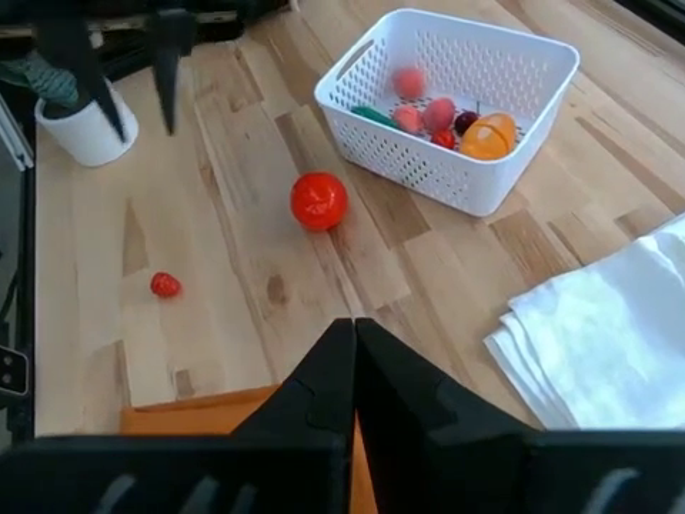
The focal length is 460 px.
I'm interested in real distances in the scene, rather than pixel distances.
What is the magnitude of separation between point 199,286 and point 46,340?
0.17 m

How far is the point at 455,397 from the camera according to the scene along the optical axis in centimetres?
6.8

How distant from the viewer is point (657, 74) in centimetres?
47.7

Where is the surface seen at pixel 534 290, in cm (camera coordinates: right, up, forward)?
(15.0, -2.6, 37.3)

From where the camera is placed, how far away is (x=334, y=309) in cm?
40.8

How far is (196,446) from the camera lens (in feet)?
0.11

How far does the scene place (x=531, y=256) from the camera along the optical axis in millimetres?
401

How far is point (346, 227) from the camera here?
451 millimetres

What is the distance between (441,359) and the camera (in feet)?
1.21

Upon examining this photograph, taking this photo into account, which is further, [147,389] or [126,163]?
[126,163]

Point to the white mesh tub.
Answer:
[448, 93]

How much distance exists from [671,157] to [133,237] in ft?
1.74

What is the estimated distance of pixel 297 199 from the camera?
431mm

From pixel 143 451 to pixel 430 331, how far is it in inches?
14.30

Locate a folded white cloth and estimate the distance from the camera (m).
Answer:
[634, 329], 0.346 m

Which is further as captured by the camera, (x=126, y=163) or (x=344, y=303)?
(x=126, y=163)

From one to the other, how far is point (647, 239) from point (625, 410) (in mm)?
130

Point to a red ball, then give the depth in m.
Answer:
(318,200), 0.426 m

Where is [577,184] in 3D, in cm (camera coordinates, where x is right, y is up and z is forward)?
(21.1, 6.5, 42.9)

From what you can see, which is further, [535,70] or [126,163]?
[126,163]
